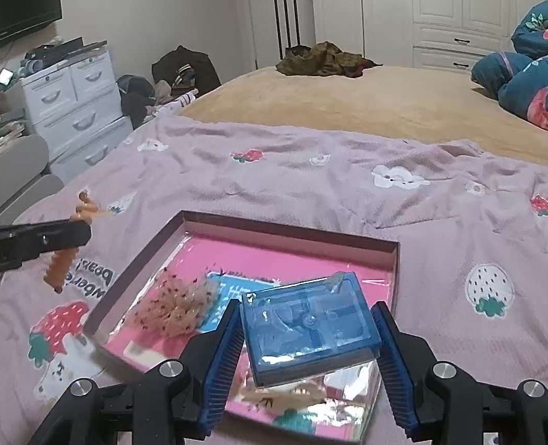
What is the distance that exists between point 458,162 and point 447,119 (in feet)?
1.083

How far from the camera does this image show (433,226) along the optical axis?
1.280 ft

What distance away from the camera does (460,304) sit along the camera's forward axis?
11.14 inches

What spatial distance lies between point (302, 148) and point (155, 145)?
381 millimetres

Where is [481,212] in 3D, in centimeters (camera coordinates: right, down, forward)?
(30.6, -1.7, 39.4)

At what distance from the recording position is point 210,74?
2180mm

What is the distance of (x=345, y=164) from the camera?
1.774 feet

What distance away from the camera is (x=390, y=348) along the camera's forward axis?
0.082m

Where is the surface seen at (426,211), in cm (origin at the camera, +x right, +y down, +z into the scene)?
(22.0, -1.7, 41.8)

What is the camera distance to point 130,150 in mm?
745

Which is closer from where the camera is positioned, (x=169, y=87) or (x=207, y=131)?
(x=207, y=131)

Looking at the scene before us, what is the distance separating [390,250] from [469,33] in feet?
8.045

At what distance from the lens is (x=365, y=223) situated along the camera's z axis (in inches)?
16.40

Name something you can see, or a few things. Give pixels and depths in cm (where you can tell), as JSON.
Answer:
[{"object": "coil", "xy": [60, 271], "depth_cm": 18.8}, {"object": "clear blue plastic box", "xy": [310, 322]}, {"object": "speckled scrunchie", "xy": [176, 304], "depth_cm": 31.3}]

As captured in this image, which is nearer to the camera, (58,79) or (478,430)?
(478,430)

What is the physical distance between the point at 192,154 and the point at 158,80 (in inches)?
69.94

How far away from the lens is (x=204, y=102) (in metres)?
1.099

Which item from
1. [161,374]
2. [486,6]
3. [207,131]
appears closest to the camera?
[161,374]
